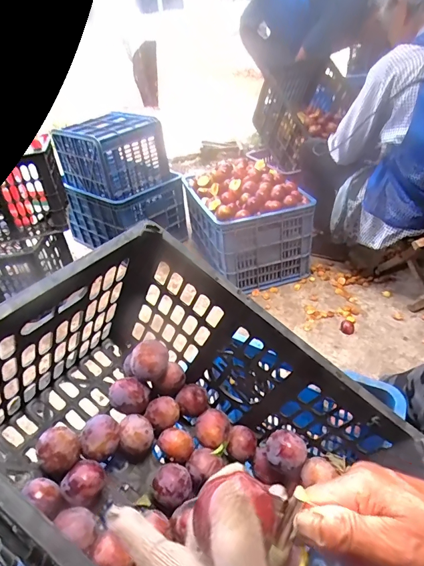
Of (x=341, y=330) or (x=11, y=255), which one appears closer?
(x=341, y=330)

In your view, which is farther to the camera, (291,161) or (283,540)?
(291,161)

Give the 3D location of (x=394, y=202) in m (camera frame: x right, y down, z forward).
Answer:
(0.560, -0.247, 1.165)

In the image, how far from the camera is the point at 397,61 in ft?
3.20

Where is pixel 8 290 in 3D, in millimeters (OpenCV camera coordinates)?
(-755, 26, 1406)

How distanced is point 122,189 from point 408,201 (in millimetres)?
1061

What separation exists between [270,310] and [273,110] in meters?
0.95

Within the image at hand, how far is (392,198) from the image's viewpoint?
3.810 feet

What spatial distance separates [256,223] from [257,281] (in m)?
0.24

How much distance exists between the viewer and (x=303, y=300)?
1399 mm

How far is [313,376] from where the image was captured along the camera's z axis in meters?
0.51

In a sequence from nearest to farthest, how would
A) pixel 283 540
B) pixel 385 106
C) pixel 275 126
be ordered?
pixel 283 540 < pixel 385 106 < pixel 275 126

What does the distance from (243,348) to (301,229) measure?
0.92m

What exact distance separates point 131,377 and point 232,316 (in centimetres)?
20.5

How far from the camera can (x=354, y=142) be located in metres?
1.21

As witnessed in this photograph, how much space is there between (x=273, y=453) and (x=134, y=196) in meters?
1.28

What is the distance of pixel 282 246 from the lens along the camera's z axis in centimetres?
140.4

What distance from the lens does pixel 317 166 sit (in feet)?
4.68

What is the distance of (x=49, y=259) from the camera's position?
1419 mm

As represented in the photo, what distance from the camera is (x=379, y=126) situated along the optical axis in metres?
1.12

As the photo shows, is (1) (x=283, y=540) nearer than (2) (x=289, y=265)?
Yes

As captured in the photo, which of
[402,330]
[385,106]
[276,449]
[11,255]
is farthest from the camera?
[11,255]

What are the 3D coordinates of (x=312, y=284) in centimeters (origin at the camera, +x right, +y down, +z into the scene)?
(38.9, 0.4, 146.5)
